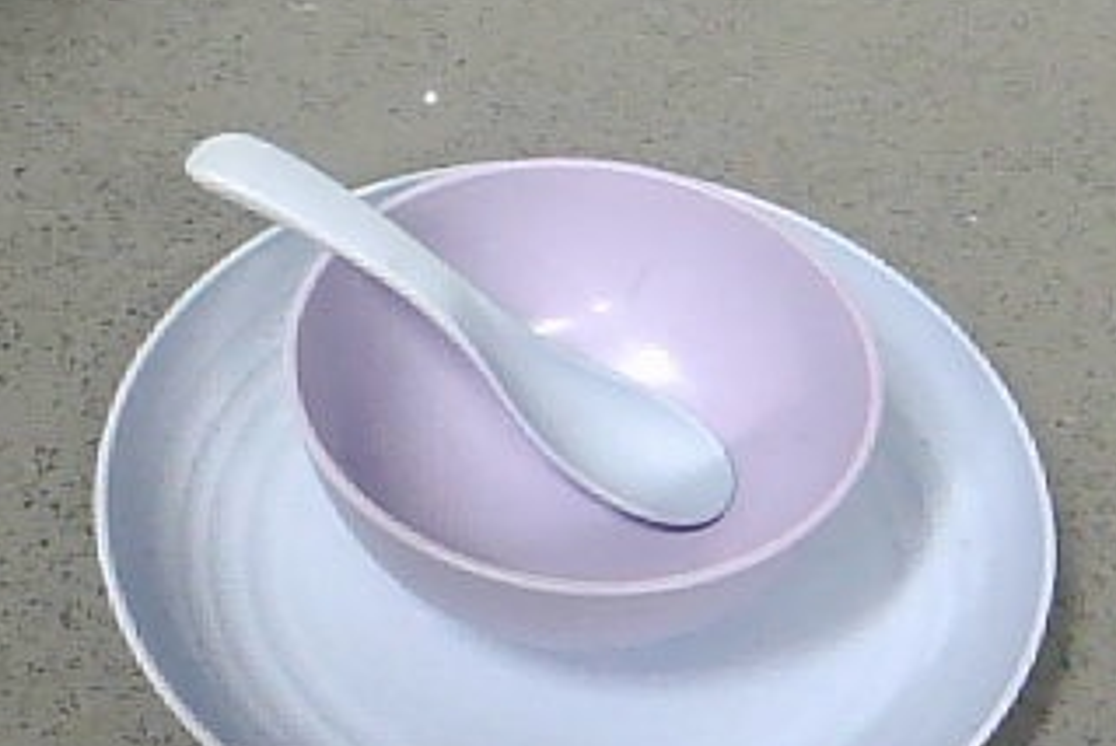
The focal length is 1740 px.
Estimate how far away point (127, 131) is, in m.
0.518
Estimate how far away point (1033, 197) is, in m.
0.548
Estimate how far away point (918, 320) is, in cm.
46.6
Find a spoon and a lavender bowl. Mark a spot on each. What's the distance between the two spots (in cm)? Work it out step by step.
Spoon: at (634, 446), depth: about 43.2 cm
Lavender bowl: at (648, 271), depth: about 44.4 cm
Offset across the image: about 4.6 cm
Depth offset = 44.4 - 43.2 = 1.2 cm
Total distance = sqrt(offset across the image^2 + depth offset^2) = sqrt(4.6^2 + 1.2^2) = 4.8 cm
